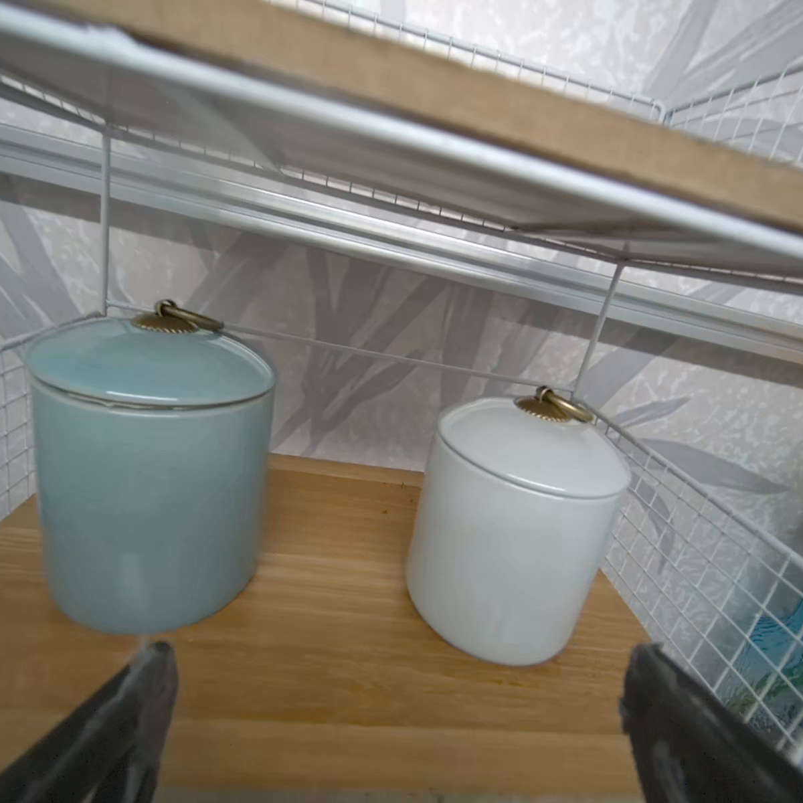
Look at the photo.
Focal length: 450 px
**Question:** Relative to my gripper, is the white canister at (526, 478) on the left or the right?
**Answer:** right

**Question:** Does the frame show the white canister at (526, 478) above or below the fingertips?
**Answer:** above

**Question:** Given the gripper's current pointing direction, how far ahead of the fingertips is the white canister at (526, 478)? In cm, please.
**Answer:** roughly 6.1cm

